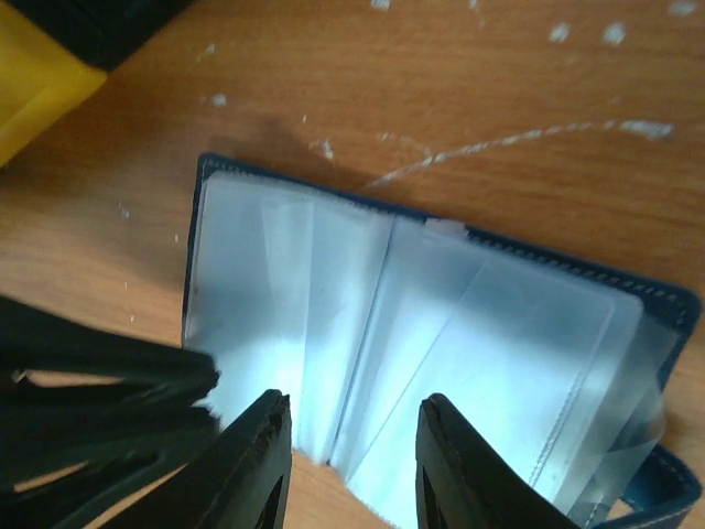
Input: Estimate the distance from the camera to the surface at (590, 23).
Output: ~10.7 cm.
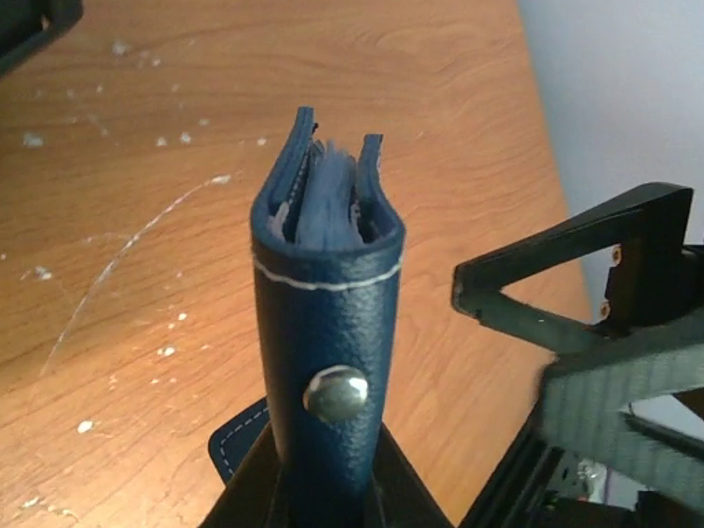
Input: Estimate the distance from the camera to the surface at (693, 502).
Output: ~11.0 cm.
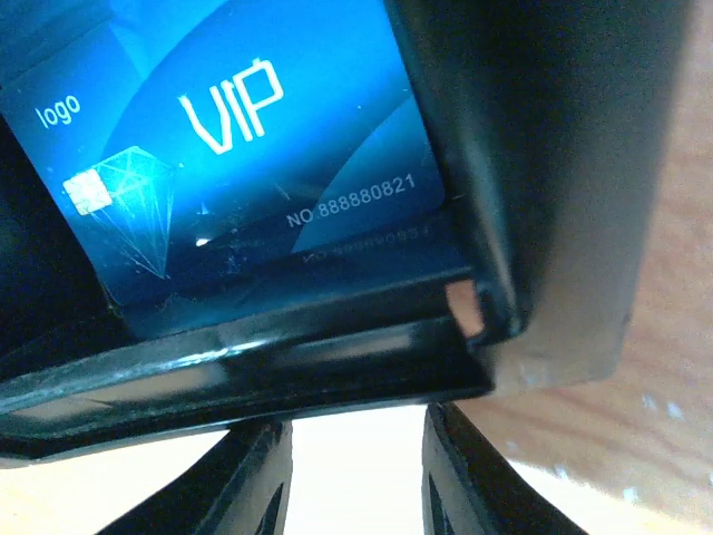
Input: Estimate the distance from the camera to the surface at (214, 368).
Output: ~6.7 cm.
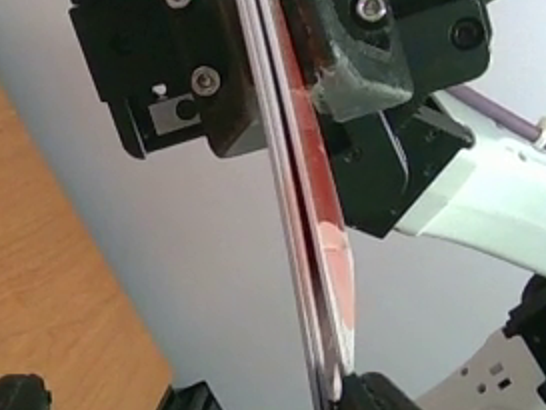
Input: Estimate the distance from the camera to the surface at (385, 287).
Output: ~86.6 cm.
